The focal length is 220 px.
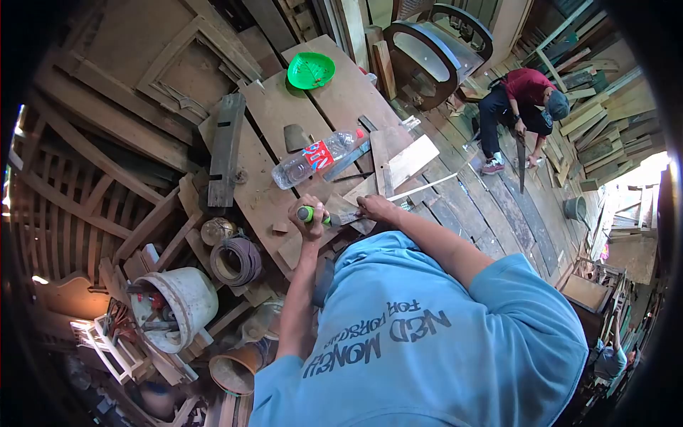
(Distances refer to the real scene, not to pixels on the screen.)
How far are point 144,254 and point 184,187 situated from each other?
581 millimetres

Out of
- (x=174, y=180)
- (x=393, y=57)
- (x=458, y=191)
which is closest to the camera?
(x=174, y=180)

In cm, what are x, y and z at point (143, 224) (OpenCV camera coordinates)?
(-116.4, 3.6, 92.1)

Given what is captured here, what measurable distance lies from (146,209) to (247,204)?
31.42 inches

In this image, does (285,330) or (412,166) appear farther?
(412,166)

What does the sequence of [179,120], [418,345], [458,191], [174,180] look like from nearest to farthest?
[418,345]
[179,120]
[174,180]
[458,191]

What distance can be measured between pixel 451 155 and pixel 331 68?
3.558 ft

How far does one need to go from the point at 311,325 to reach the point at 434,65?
1.412 m

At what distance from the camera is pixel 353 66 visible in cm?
71.6

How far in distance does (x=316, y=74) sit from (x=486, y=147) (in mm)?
1350

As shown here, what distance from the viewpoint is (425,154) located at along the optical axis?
0.702 meters

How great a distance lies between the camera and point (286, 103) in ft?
2.369

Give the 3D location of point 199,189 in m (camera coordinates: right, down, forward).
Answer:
(-0.606, -0.128, 0.812)

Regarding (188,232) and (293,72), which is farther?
(188,232)

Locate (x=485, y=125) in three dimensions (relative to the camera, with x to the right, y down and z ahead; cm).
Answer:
(109.2, -69.3, 125.5)

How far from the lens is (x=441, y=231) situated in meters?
0.400

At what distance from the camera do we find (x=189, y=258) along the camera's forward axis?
3.997 feet

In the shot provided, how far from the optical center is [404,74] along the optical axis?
4.174ft

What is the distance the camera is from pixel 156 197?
845 millimetres

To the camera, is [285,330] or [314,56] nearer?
[285,330]

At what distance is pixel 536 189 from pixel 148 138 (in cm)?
265.4

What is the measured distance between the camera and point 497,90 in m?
1.248

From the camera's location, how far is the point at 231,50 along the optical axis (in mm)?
602
